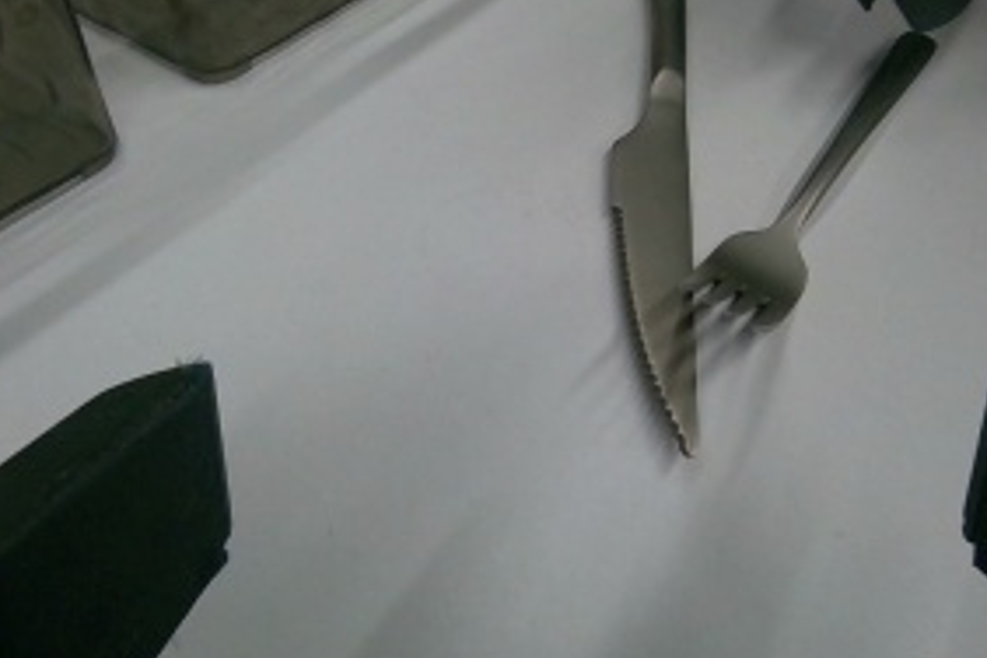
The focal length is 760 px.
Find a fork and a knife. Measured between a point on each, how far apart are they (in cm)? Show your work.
Fork: pixel (754, 271), depth ≈ 18.6 cm
Knife: pixel (649, 155), depth ≈ 20.8 cm
Gap across the image ≈ 4.0 cm
Depth gap = 20.8 - 18.6 = 2.2 cm
Straight-line distance = sqrt(gap across the image^2 + depth gap^2) = sqrt(4.0^2 + 2.2^2) = 4.6 cm
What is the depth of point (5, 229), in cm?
17.2
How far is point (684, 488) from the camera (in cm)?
15.3
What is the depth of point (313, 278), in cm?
17.5
